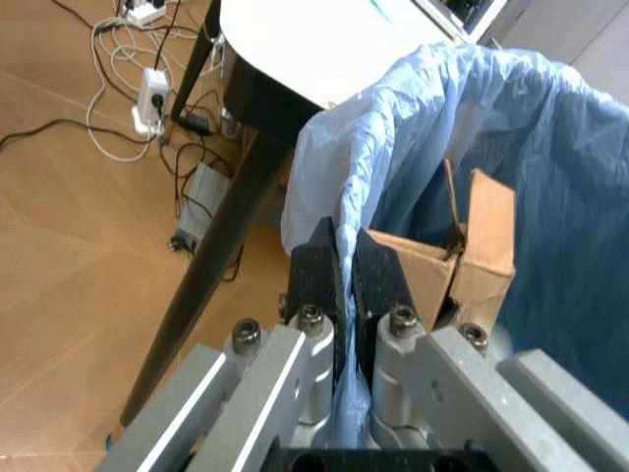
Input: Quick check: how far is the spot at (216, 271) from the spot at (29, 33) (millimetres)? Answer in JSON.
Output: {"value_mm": 1141}
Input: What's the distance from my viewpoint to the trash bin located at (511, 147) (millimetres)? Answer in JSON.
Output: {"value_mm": 215}
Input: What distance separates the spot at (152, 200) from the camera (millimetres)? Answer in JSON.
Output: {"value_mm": 1019}
